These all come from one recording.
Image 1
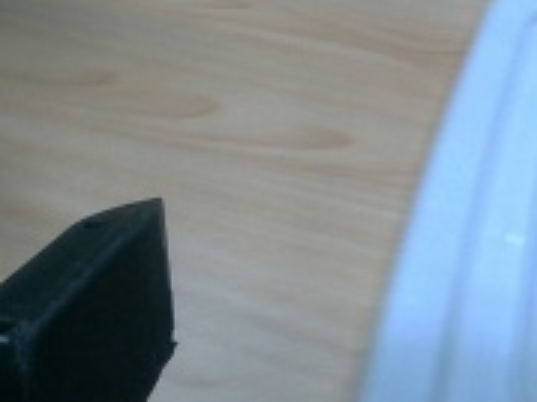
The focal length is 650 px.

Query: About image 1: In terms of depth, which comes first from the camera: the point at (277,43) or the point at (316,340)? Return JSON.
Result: {"result": "point at (316,340)"}
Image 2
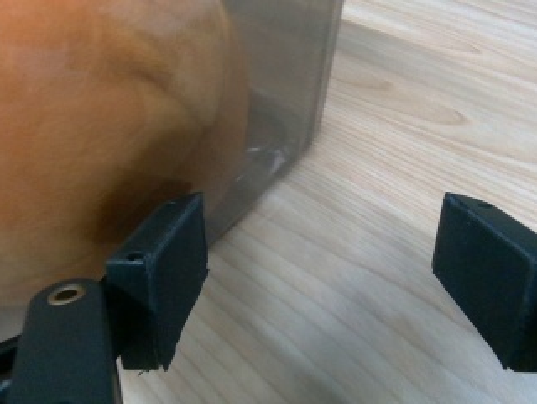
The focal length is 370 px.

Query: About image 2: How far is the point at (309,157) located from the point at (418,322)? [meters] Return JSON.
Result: {"result_m": 0.082}
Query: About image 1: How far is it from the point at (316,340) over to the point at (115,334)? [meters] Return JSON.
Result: {"result_m": 0.096}
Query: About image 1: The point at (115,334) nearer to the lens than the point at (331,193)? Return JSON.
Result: {"result": true}
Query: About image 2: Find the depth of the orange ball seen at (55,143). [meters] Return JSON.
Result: {"result_m": 0.083}
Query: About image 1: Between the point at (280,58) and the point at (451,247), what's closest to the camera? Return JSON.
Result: {"result": "point at (451,247)"}
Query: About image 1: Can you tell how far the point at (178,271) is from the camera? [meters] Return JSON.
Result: {"result_m": 0.189}
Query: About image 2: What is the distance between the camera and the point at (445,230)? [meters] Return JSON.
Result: {"result_m": 0.093}
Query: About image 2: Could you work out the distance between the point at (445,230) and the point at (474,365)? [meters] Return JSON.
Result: {"result_m": 0.048}
